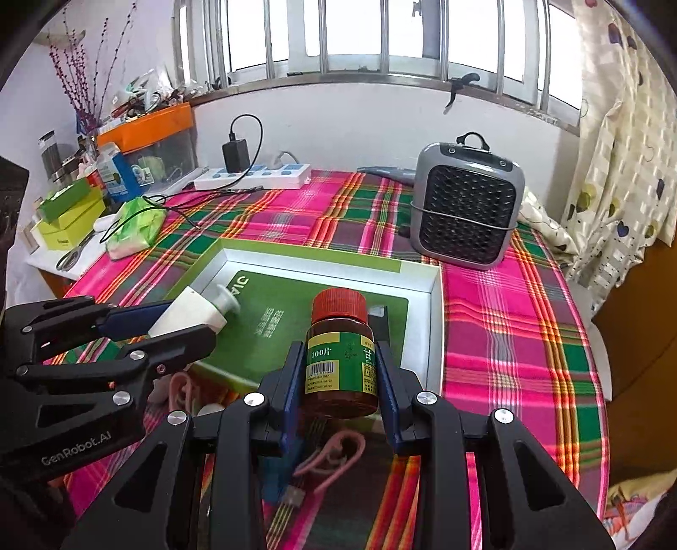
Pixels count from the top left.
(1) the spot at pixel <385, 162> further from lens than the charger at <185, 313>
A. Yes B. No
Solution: A.
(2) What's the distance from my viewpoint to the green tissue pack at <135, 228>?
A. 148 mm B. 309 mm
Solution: B.
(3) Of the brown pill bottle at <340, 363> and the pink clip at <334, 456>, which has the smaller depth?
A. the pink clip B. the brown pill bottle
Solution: B.
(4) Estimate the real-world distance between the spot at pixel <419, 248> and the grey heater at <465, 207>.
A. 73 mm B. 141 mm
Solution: A.
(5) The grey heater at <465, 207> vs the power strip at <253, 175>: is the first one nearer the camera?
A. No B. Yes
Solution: B.
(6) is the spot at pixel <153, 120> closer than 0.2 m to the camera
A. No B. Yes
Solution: A.
